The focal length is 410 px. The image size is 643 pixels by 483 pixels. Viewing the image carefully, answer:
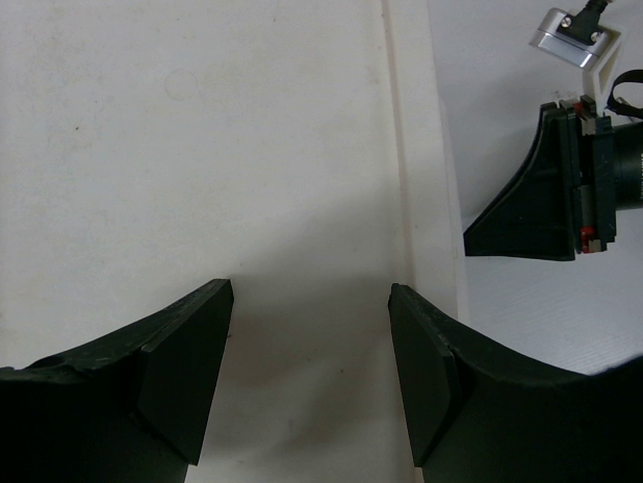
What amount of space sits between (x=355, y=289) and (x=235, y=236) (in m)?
0.049

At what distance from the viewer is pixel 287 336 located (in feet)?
0.499

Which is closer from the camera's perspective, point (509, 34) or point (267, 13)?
point (267, 13)

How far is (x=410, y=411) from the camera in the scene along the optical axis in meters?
0.112

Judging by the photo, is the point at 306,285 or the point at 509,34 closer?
the point at 306,285

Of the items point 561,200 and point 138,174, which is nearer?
point 138,174

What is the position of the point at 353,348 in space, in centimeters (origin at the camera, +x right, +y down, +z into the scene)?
(1.2, 4.0, 15.1)

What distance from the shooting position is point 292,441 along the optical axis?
149 mm

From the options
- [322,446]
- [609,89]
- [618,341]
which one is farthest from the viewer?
[618,341]

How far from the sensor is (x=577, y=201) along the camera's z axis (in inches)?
10.19

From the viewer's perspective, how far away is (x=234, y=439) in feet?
0.490

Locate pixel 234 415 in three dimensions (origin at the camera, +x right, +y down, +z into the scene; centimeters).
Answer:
(-3.2, 6.4, 15.0)

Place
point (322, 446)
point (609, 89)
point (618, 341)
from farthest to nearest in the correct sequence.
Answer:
1. point (618, 341)
2. point (609, 89)
3. point (322, 446)

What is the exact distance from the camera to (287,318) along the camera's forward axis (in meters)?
0.153

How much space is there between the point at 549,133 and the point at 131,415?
0.271 meters

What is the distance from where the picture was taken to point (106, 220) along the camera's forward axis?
0.514ft

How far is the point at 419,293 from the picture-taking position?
0.144 metres

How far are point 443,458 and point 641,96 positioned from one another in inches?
18.49

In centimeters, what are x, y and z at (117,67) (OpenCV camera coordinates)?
(-8.1, -6.9, 16.2)

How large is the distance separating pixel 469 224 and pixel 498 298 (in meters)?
0.075

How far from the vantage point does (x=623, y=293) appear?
1.255 ft

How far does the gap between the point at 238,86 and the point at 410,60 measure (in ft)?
0.218
